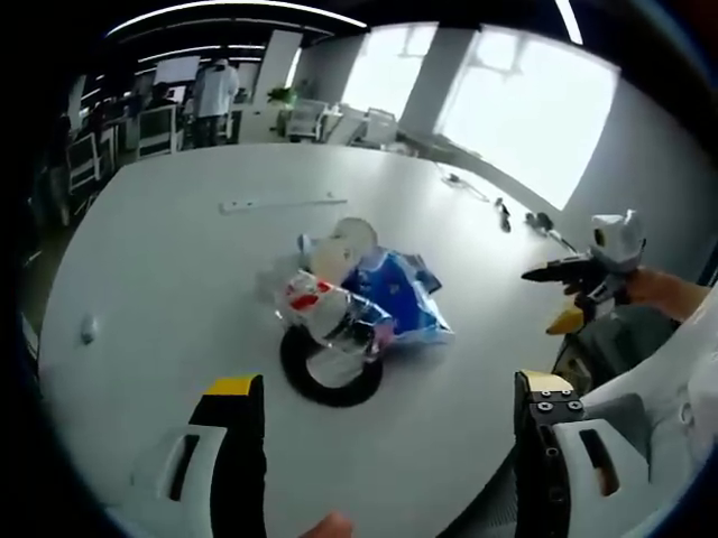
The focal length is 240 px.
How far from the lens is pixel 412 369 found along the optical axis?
0.884 ft

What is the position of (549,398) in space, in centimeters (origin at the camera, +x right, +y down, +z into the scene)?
(6.4, 4.7, 6.5)

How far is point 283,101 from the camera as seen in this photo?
2458 mm

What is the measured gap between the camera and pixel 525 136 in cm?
180.5

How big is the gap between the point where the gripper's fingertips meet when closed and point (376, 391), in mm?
130

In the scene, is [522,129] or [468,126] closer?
[522,129]

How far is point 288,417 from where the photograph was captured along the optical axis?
18.4cm

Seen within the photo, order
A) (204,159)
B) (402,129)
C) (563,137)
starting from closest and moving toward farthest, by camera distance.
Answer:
(204,159) < (563,137) < (402,129)

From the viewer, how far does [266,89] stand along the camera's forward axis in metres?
3.616

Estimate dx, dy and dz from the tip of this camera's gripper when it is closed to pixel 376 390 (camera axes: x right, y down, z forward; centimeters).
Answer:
(-0.2, 7.1, 10.7)

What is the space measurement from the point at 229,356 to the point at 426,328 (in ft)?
0.713

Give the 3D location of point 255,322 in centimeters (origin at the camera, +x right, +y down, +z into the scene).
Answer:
(-14.8, 5.4, 24.8)

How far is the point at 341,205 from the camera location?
1.747ft

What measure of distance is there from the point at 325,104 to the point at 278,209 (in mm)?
3178

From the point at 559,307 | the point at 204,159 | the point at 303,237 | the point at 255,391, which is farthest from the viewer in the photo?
the point at 204,159

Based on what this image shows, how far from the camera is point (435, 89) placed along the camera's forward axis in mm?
2181

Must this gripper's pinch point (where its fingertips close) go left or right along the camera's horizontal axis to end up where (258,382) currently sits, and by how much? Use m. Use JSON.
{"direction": "left", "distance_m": 0.057}

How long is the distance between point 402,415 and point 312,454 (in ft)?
0.336

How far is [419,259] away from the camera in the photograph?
0.422 meters

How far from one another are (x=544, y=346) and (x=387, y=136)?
239.9cm

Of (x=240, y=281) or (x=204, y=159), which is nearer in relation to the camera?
(x=240, y=281)

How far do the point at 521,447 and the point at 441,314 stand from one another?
1.002 ft

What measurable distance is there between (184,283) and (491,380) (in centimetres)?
44.7

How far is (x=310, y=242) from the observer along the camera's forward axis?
0.356 m

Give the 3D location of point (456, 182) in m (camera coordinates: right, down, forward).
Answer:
(0.405, -0.508, 1.174)

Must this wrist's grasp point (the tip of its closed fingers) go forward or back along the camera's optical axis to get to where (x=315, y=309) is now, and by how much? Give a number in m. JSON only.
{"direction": "forward", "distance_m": 0.091}

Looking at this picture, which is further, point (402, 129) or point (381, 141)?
point (402, 129)
